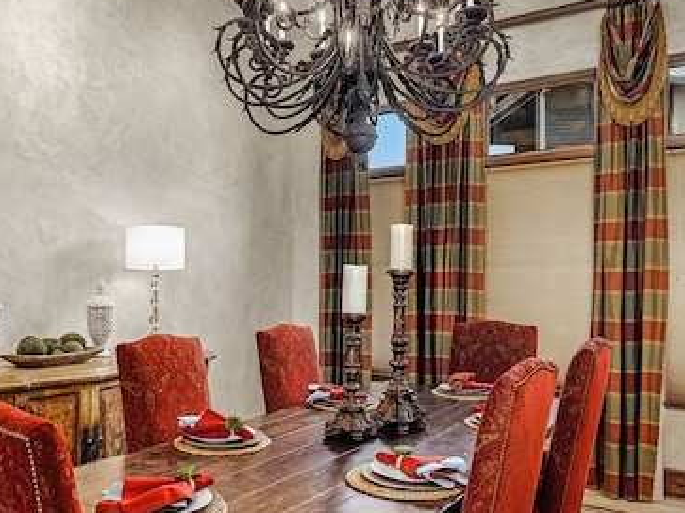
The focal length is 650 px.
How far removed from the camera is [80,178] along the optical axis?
11.6 ft

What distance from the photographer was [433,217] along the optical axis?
14.3ft

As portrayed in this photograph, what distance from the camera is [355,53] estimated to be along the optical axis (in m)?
2.23

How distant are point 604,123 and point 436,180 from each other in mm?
1055

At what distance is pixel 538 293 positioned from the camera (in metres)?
4.15

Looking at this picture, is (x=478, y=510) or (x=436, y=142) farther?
(x=436, y=142)

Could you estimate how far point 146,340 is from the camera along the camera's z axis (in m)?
2.34

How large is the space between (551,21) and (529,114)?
1.83 ft

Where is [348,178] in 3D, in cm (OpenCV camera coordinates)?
(3, -57, 476)

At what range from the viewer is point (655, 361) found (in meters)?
3.64

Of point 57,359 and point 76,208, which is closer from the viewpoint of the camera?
point 57,359

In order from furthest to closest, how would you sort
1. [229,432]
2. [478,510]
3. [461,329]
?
[461,329]
[229,432]
[478,510]

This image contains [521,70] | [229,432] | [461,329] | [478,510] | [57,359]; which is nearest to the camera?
[478,510]

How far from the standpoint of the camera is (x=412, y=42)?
8.14 ft

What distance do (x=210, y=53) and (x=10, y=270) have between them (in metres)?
2.15

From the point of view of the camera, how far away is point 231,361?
179 inches

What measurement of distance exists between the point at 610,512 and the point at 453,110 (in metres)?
2.47

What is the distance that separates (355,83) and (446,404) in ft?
4.47

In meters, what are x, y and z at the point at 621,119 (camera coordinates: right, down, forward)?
(1.56, -0.76, 3.73)

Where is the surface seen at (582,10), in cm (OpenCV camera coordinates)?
(142, -146, 399)

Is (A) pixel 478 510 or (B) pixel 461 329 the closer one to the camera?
(A) pixel 478 510

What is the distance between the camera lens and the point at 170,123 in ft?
13.6

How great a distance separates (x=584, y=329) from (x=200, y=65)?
3011mm
